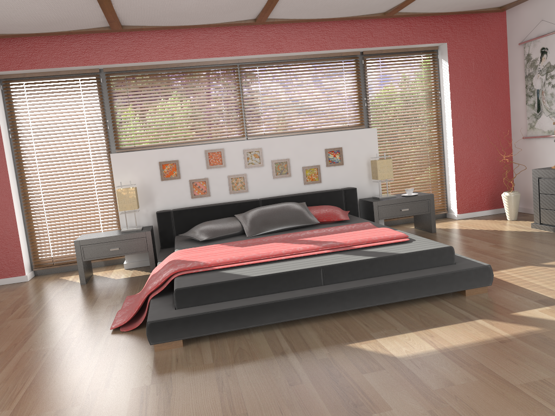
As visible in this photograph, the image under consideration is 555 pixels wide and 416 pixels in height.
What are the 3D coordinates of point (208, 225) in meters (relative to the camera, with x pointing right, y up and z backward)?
(-0.64, -0.16, -4.44)

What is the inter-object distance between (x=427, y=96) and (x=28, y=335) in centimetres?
489

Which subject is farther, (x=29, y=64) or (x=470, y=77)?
(x=470, y=77)

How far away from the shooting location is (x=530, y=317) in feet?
8.76

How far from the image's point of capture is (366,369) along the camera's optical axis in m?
2.26

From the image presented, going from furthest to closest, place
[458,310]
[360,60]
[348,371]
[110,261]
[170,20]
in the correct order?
[360,60] → [110,261] → [170,20] → [458,310] → [348,371]

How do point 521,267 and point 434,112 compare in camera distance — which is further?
point 434,112

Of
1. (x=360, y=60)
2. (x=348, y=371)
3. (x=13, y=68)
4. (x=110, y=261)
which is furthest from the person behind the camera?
(x=360, y=60)

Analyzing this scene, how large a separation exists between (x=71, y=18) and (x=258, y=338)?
10.3 feet

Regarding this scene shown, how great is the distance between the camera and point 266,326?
2.95 m

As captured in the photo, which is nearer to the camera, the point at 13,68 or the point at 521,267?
the point at 521,267

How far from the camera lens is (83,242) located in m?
4.49

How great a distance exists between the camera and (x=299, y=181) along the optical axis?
5314mm

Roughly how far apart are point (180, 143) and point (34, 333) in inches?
102

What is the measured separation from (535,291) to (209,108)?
3.71 metres

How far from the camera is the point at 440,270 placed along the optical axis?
10.2ft

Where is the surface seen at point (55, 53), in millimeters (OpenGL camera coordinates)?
(-2207, 1534, -4780)

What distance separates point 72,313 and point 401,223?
3.90 meters

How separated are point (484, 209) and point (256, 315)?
13.7ft

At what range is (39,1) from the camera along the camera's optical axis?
141 inches

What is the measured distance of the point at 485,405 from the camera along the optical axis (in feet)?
6.11

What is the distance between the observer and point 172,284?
11.4 feet

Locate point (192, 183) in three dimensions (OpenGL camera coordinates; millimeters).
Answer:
(-900, 254, -5066)
